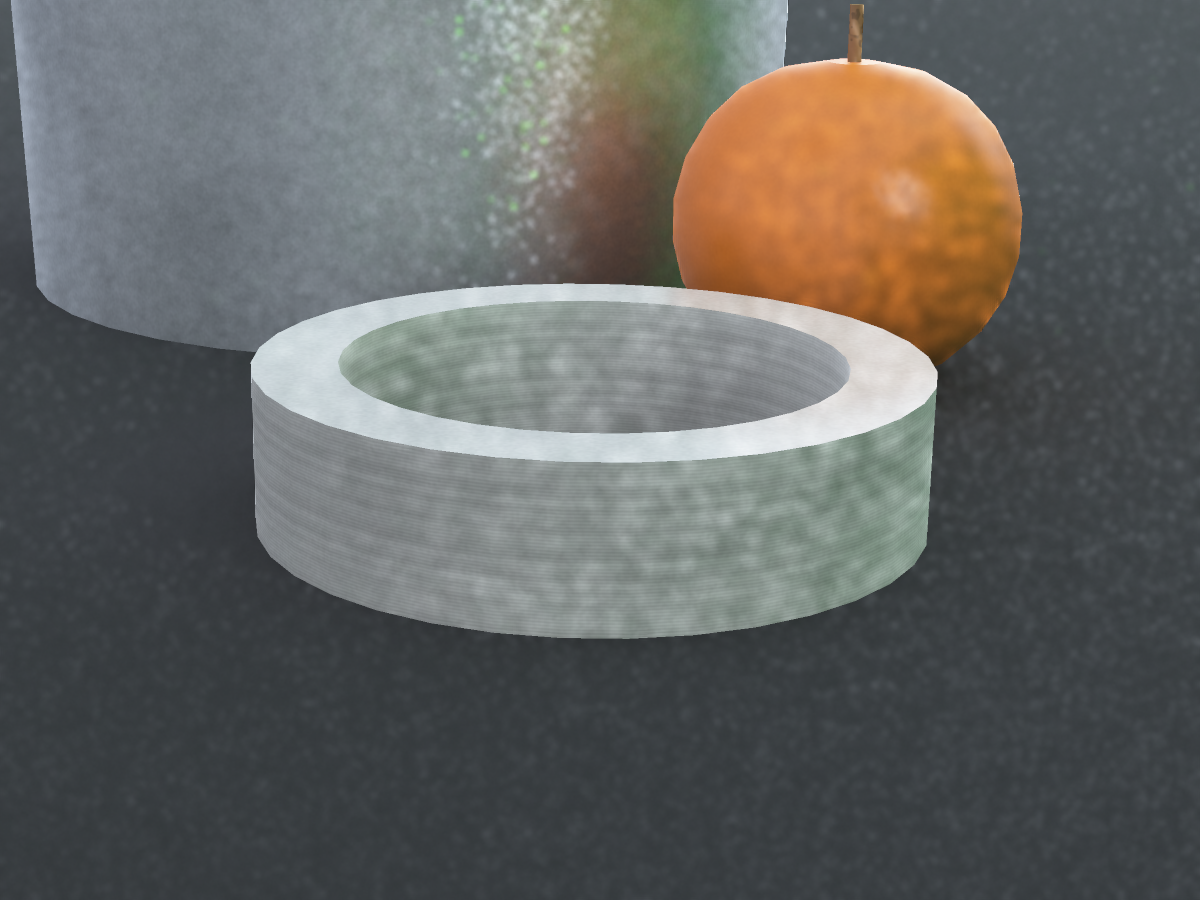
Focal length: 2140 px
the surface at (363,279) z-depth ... 16.0 in
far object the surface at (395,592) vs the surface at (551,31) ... the surface at (551,31)
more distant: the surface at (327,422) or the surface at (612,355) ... the surface at (612,355)
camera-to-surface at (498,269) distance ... 16.1 in
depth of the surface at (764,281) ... 14.6 in
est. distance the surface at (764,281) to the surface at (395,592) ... 4.5 in
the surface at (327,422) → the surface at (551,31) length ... 5.4 in
